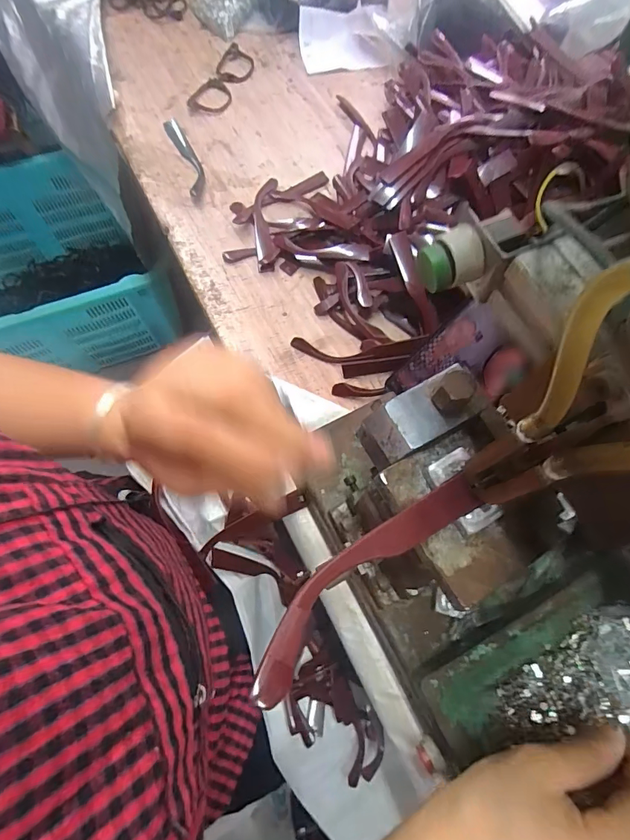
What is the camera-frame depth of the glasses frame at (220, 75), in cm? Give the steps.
Opposite edges: (243, 50), (193, 113)
Real size parallel to the image plane ≈ 13.0 cm
Apparent size = √((243 - 193)² + (113 - 50)²) = 80 px
Focal length ≈ 430 px
Depth = focal length × real size / apparent size = 430 × 13.0 / 80 = 69.9 cm
